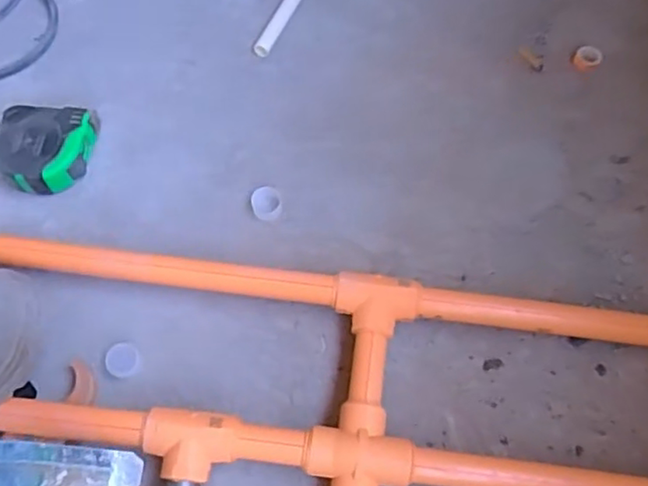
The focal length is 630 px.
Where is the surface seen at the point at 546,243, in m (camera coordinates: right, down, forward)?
(0.201, 0.000, 0.565)

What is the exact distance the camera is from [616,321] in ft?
1.64

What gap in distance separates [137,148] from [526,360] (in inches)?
16.13

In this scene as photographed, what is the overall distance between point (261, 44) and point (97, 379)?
35.9 cm

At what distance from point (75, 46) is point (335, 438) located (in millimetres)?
482

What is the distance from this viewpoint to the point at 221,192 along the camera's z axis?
0.59 meters

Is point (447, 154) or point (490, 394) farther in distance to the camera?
point (447, 154)

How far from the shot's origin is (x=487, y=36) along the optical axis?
25.80 inches

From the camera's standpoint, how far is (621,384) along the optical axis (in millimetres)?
519

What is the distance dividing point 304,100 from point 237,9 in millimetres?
127

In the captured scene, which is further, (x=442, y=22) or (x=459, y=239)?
(x=442, y=22)

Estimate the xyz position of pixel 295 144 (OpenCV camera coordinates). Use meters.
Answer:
(-0.028, -0.096, 0.607)

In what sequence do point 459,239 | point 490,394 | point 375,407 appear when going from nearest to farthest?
point 375,407 < point 490,394 < point 459,239

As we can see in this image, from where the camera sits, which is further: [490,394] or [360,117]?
[360,117]

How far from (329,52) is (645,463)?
1.563 ft

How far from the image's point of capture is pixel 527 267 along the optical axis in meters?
0.56

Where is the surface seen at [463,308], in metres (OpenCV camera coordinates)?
(0.112, 0.053, 0.505)

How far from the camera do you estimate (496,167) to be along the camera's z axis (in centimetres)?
59.5

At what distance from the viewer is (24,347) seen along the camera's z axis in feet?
1.49

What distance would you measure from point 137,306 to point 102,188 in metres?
0.13

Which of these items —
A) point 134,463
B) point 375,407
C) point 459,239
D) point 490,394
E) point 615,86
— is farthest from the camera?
point 615,86

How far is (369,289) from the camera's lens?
50.0cm

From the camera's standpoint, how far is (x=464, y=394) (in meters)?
0.52
